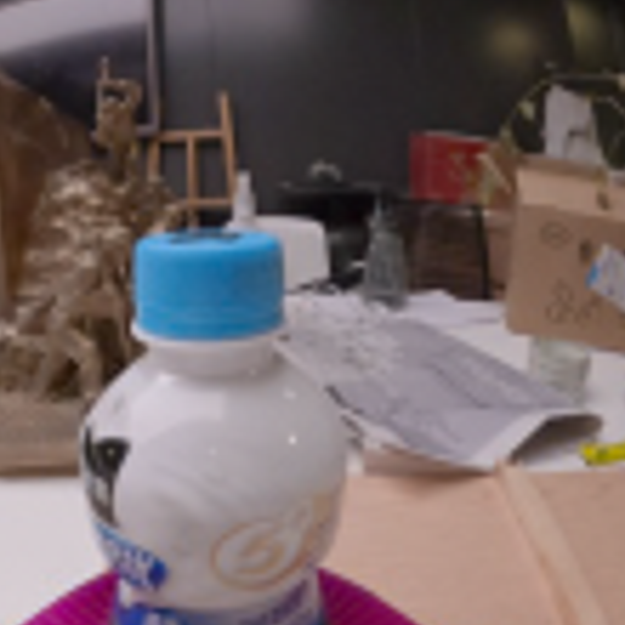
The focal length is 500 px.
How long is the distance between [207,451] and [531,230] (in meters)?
0.78

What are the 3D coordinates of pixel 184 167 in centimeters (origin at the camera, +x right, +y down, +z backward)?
(-59.0, -71.7, -228.4)

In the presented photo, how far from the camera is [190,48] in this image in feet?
7.08

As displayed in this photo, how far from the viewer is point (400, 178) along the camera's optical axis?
7.875 feet

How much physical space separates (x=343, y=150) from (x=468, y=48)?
0.96 meters

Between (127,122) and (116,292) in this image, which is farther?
(127,122)

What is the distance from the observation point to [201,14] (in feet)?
6.95

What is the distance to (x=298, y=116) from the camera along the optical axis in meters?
2.29

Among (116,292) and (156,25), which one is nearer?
(116,292)

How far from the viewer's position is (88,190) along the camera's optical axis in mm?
504

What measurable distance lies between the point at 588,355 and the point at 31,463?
1.939 ft

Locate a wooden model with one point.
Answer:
(65, 303)

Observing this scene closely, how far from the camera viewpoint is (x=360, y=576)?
26.9 centimetres

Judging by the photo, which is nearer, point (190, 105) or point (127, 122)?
point (127, 122)

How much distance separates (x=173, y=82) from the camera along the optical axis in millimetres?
2192

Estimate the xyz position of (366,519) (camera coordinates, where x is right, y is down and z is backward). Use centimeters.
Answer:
(4.2, 14.2, -32.4)

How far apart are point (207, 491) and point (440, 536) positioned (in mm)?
282

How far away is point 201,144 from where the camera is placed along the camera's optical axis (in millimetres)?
2270

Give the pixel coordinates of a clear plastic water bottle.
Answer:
(213,491)
